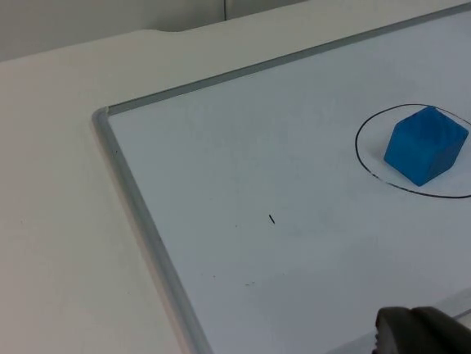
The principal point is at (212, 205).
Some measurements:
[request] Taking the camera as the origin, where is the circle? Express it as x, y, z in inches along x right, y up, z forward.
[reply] [9.4, 0.8, 19.8]
